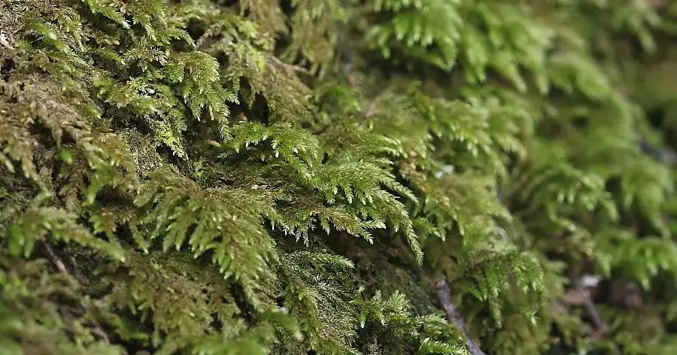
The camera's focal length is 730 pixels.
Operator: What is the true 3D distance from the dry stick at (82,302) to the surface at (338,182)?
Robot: around 7.0 cm
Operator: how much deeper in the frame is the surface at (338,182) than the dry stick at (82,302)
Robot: around 2.9 cm
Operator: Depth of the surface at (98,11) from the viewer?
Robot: around 19.7 cm
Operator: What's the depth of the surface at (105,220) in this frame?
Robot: around 17.7 cm
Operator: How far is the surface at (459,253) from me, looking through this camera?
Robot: around 21.8 cm
